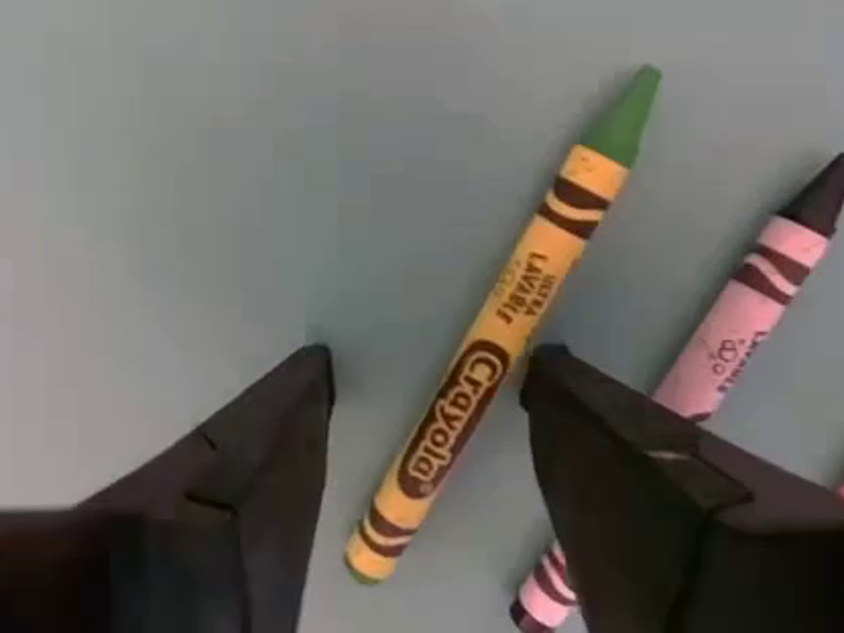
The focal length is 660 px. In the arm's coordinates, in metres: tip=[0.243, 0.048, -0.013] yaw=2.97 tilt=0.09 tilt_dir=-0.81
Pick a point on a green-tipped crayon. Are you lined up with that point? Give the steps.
Green-tipped crayon: at (503, 332)
Where the gripper would land: (431, 374)
Gap right in the picture ≈ 0.010 m
Gap up in the picture ≈ 0.011 m
Picture right, in the arm's axes = (cos(yaw), sin(yaw)) = (cos(2.97), sin(2.97)) = (-0.985, 0.171)
Picture up, in the arm's axes = (-sin(yaw), cos(yaw)) = (-0.171, -0.985)
Move = gap right · picture right + gap up · picture up = 0.010 · (-0.985, 0.171) + 0.011 · (-0.171, -0.985) = (-0.012, -0.009) m
Goal = tip + move = (0.243, 0.048) + (-0.012, -0.009) = (0.231, 0.039) m
Length of the move = √((-0.012)² + (-0.009)²) = 0.015 m
Lined up (within 0.02 m)? 0.015 < 0.02, so yes
